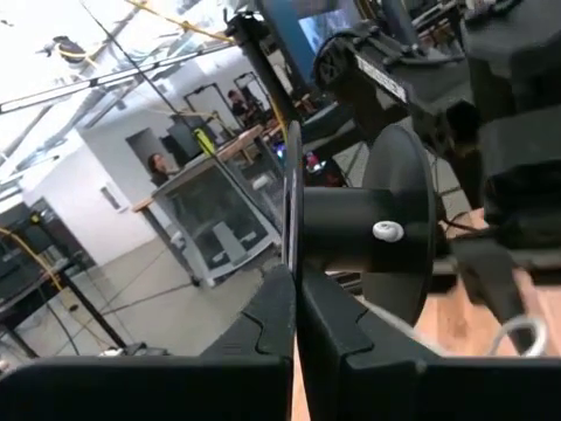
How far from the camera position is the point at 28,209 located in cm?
237.5

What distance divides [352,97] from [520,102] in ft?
1.034

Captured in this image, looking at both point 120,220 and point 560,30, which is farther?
point 120,220

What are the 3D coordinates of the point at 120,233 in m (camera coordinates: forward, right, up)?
(4.943, -2.134, -0.305)

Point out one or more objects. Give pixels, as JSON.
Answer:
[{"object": "round black spool", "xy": [402, 219]}, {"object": "cord", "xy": [538, 336]}]

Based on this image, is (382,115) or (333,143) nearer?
(382,115)

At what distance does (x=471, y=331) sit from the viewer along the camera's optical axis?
524 millimetres

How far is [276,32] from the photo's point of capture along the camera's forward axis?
0.867 meters

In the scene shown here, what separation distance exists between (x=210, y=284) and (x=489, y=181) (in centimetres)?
212.3

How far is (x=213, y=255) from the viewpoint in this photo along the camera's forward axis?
7.280ft

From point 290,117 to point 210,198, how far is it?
1.242 metres

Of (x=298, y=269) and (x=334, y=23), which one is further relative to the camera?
(x=334, y=23)

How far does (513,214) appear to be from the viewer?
0.231 metres

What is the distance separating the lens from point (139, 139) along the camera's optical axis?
16.361ft

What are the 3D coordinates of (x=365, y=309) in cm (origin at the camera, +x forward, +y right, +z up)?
(7.3, 1.6, -1.9)

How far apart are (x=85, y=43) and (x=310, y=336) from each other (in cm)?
505.0

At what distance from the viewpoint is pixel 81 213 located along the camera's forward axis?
4831 mm

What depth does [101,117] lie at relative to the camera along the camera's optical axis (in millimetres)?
4862
